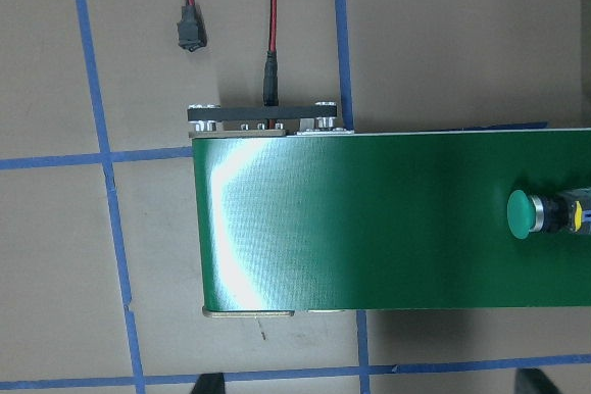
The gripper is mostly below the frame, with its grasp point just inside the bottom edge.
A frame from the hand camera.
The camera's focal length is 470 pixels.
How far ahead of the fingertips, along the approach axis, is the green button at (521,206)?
8.4in
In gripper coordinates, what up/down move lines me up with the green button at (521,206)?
up: 1.5in
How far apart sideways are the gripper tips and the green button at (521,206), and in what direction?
right: 5.3in
